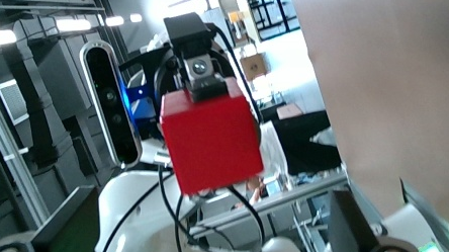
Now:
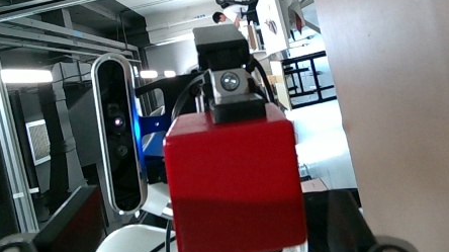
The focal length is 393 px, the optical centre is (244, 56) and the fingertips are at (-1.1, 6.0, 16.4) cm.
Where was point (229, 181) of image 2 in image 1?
[211, 141]
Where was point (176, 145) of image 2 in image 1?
[169, 122]
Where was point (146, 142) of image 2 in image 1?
[133, 107]
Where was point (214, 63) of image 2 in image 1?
[186, 52]
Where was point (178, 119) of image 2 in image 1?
[165, 99]
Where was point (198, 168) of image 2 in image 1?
[188, 135]
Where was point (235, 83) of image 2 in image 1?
[203, 68]
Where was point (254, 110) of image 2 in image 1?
[220, 90]
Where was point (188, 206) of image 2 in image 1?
[182, 162]
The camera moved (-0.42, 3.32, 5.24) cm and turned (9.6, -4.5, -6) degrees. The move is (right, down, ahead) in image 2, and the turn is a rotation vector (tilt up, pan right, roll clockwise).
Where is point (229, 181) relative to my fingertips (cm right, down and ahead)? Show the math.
Match in image 1: (211, 141)
Lens distortion: small
With the camera's turn undone = (211, 141) rotated by (-9.6, 4.5, 6) degrees = (228, 210)
Disparity in y = 210 - 181 = 29 px
Pixels from centre = 210 - 56 = 154 px
Depth = (focal length * move down - pixels from centre * move ahead) / disparity = (393 * 3.32 - 154 * 5.24) / 29 = (1304.76 - 806.96) / 29 = 497.8 / 29 = 17.2 cm
Right of the camera = (x - centre x) * depth / focal length = (229 - 244) * 17.2 / 393 = -0.7 cm
Down from the camera = (y - centre y) * depth / focal length = (181 - 56) * 17.2 / 393 = 5.5 cm
From the fingertips = (right, down, depth) - fingertips = (-0.7, 5.5, 17.2) - (-1.1, 6.0, 16.4) = (0.4, -0.5, 0.8) cm
Would closing now pinch that exact spot? maybe
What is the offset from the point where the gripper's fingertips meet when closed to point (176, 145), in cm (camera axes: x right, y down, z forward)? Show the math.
Match in image 1: (169, 122)
Lens distortion: small
With the camera's turn undone = (169, 122) rotated by (-9.6, 4.5, 6) degrees = (188, 184)
Disparity in y = 184 - 145 = 39 px
Pixels from centre = 184 - 56 = 128 px
Depth = (focal length * move down - pixels from centre * move ahead) / disparity = (393 * 3.32 - 128 * 5.24) / 39 = (1304.76 - 670.72) / 39 = 634.04 / 39 = 16.3 cm
Right of the camera = (x - centre x) * depth / focal length = (176 - 244) * 16.3 / 393 = -2.8 cm
Down from the camera = (y - centre y) * depth / focal length = (145 - 56) * 16.3 / 393 = 3.7 cm
From the fingertips = (right, down, depth) - fingertips = (-2.8, 3.7, 16.3) - (-1.1, 6.0, 16.4) = (-1.7, -2.3, -0.1) cm
Would closing now pinch that exact spot? no
